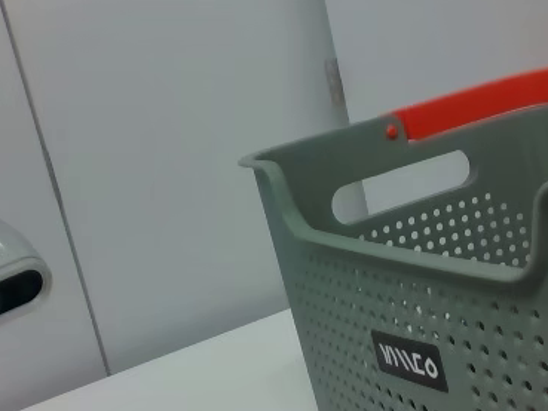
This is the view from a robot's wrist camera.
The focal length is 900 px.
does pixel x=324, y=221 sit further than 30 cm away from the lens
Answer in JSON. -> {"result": true}
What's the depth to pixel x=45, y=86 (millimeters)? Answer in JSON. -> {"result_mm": 827}
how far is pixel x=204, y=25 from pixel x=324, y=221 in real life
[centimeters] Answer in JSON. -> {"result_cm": 35.8}
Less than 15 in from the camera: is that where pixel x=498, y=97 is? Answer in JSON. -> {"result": false}
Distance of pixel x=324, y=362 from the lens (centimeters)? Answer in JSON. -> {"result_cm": 51.5}
